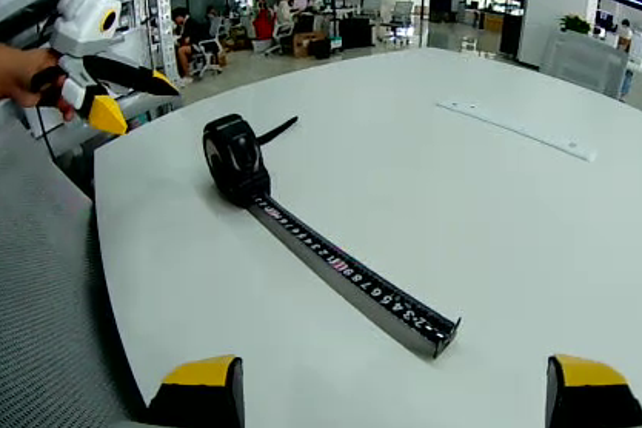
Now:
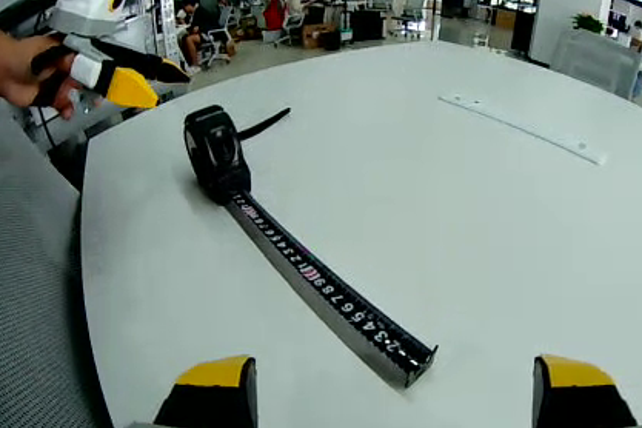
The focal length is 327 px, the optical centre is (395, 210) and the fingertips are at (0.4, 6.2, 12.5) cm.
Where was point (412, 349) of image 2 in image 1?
[436, 325]
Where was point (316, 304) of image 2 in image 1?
[347, 293]
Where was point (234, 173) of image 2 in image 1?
[255, 177]
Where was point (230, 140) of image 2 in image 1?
[251, 147]
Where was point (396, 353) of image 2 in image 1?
[423, 328]
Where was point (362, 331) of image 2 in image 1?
[392, 311]
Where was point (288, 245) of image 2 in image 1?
[315, 241]
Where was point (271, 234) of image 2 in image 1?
[297, 232]
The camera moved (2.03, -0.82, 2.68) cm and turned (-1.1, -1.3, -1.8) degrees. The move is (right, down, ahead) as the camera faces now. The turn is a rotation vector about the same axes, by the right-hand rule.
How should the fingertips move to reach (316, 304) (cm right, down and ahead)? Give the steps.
In image 1: (347, 293)
Lens distortion: small
Corrected for the turn = (347, 293) rotated by (1.1, 1.3, 1.8) degrees = (352, 285)
Disparity in x = 352 - 316 = 36 px
Pixels from centre = 352 - 395 = -43 px
Depth = (focal length · move right - pixels from centre · move ahead) / disparity = (327 · 2.03 - (-43) · 2.68) / 36 = (663.81 - (-115.24)) / 36 = 779.05 / 36 = 21.6 cm
Right of the camera ≈ -5.5 cm
Down from the camera ≈ 6.5 cm
From the fingertips = (right, down, depth) - fingertips = (-5.5, 6.5, 21.6) - (0.4, 6.2, 12.5) = (-5.9, 0.3, 9.1) cm
Would closing now pinch that exact spot? no
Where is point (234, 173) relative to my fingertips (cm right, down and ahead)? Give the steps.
In image 1: (255, 177)
Lens distortion: too large to triangulate
Depth ≈ 28.6 cm
Right of the camera ≈ -15.5 cm
Down from the camera ≈ -3.6 cm
From the fingertips = (right, down, depth) - fingertips = (-15.5, -3.6, 28.6) - (0.4, 6.2, 12.5) = (-15.9, -9.8, 16.1) cm
Would closing now pinch that exact spot? no
